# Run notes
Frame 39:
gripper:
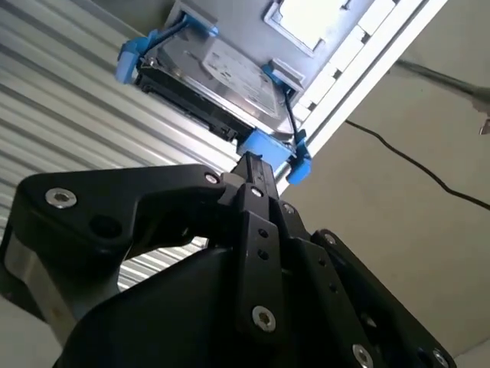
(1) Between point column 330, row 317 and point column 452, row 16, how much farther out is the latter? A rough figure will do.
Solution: 0.89 meters.
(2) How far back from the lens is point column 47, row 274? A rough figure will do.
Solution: 0.07 meters.
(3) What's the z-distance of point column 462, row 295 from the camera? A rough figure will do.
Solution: 1.76 meters.
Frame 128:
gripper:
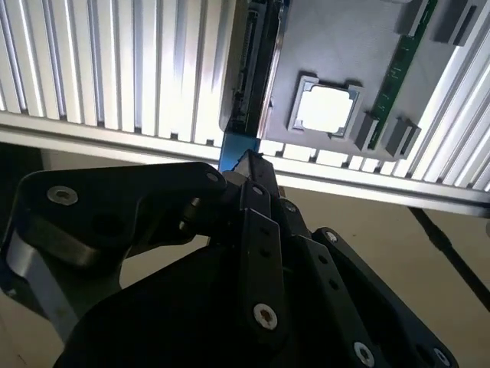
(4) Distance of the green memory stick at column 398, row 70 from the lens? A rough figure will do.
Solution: 0.28 meters.
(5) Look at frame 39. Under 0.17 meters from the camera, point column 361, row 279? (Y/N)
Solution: Y.
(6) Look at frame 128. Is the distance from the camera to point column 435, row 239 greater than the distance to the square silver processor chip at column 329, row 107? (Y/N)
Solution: Y.
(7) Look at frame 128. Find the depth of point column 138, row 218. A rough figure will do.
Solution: 0.09 meters.
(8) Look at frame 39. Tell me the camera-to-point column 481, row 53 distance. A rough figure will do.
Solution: 1.03 meters.
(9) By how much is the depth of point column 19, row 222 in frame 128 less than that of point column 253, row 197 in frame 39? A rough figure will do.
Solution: 0.05 meters.
